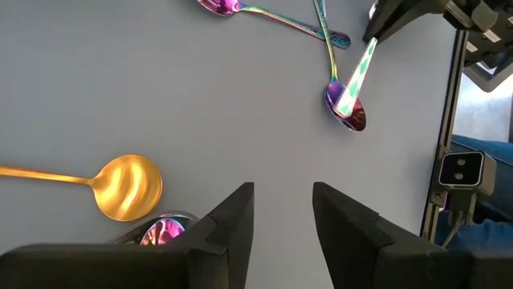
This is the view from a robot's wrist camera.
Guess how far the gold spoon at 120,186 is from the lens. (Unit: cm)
19.0 cm
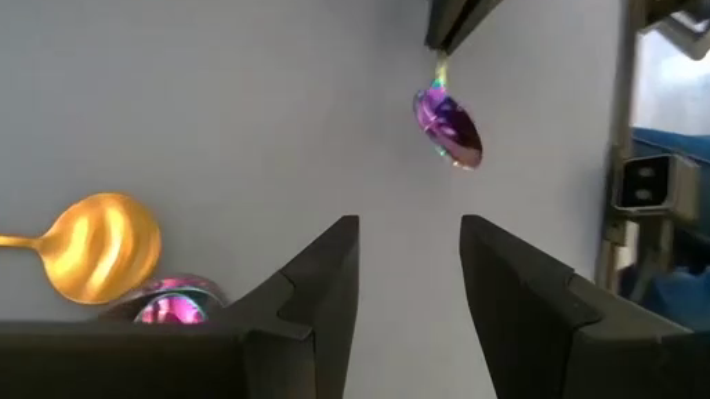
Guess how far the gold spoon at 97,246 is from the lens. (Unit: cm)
19.8 cm
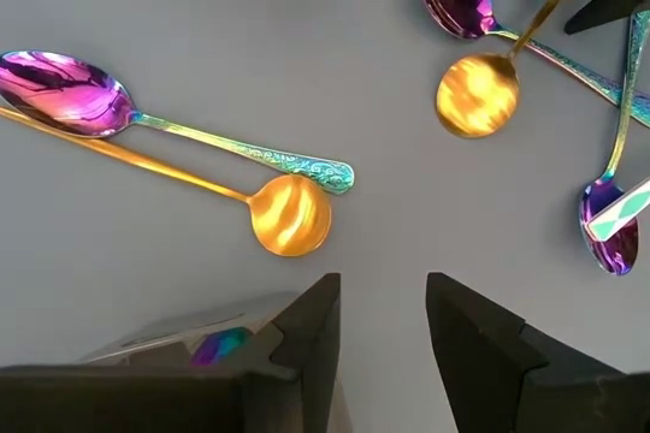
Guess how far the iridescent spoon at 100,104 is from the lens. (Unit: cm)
21.2 cm
